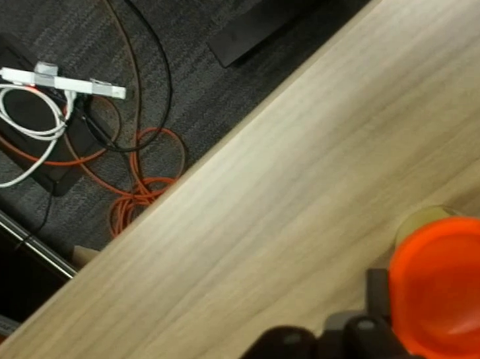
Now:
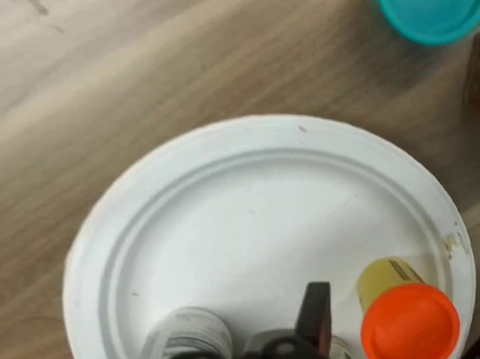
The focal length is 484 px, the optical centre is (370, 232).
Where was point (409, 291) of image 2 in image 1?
out of view
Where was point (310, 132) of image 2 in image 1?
out of view
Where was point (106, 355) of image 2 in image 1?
out of view
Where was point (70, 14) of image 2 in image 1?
out of view
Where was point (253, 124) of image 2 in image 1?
out of view
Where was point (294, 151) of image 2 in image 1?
out of view
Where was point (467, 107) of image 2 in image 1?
out of view
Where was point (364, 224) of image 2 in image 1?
out of view
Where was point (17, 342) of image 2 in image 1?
out of view
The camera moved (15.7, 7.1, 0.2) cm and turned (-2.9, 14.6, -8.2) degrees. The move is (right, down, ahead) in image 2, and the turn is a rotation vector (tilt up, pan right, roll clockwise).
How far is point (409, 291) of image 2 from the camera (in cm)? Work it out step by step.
Match in image 1: out of view, so can't triangulate
Depth by eye ≈ 23.5 cm
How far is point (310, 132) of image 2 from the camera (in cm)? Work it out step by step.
Match in image 1: out of view, so can't triangulate
Depth by eye ≈ 23.1 cm
